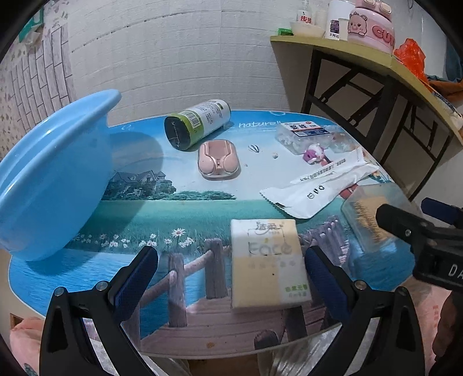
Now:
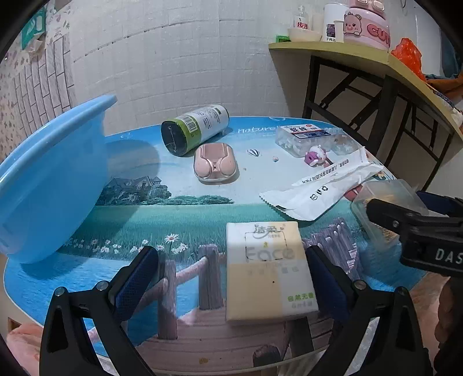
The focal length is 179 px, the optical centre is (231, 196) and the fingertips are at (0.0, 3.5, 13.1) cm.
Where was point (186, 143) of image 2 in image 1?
[189, 138]
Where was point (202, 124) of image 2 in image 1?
[205, 120]
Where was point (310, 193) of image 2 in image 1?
[307, 192]
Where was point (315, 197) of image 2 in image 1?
[312, 196]
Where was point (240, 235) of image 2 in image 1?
[243, 232]
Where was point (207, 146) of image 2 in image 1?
[211, 143]
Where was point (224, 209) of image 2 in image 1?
[227, 205]
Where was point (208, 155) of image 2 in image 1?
[212, 152]
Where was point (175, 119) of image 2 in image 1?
[179, 114]
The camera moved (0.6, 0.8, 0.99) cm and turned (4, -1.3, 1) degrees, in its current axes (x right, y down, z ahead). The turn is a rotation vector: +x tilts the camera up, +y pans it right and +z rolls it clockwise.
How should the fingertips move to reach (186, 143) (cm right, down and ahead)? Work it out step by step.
Match in image 1: (189, 138)
Lens distortion: small
Without the rotation = (189, 138) rotated by (-4, 1.3, -1) degrees = (193, 152)
Shift in y = 152 - 143 = 9 px, too small to triangulate
Depth ≈ 19.6 cm
Right of the camera ≈ -5.2 cm
Down from the camera ≈ -6.1 cm
Offset = (right, down, depth) - fingertips = (-5.2, -6.1, 19.6) - (0.0, 3.5, 13.1) = (-5.2, -9.6, 6.5) cm
If I closed now, would that point be between the fingertips? no
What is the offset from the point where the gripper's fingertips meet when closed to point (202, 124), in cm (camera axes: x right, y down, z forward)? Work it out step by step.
Match in image 1: (205, 120)
Lens distortion: too large to triangulate
Depth ≈ 20.7 cm
Right of the camera ≈ -3.6 cm
Down from the camera ≈ -8.9 cm
Offset = (right, down, depth) - fingertips = (-3.6, -8.9, 20.7) - (0.0, 3.5, 13.1) = (-3.6, -12.4, 7.6) cm
If I closed now, would that point be between the fingertips? no
